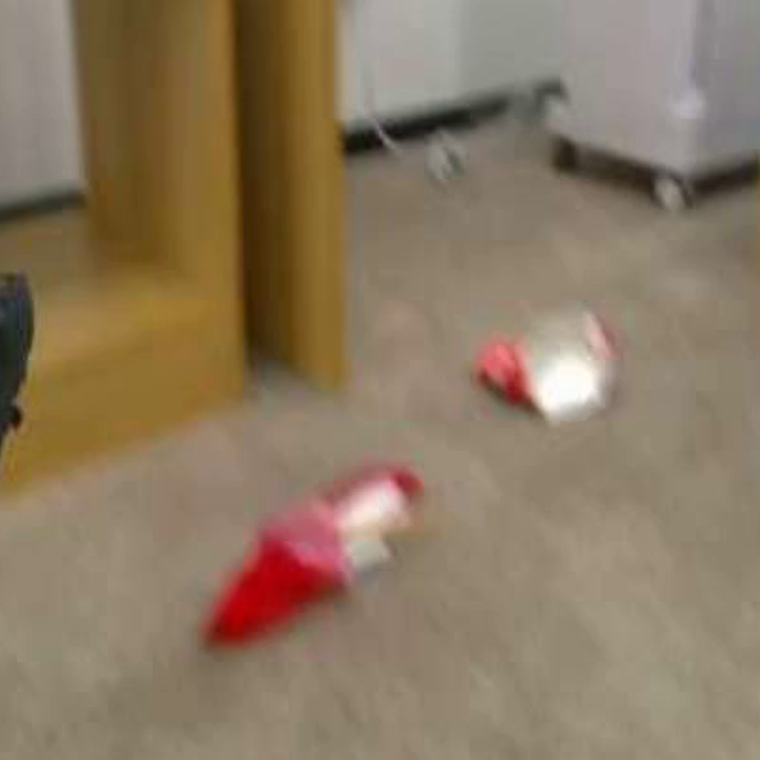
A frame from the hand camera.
Question: Report the depth value at the red wrapper seen at (304,549). In mm, please. Use a full sentence.
Answer: The red wrapper seen at (304,549) lies at roughly 741 millimetres from the camera.

Question: Looking at this picture, how long is the red wrapper seen at (304,549)? In mm, please. Use a full sentence.
Answer: The object referred to as the red wrapper seen at (304,549) is roughly 224 millimetres long.

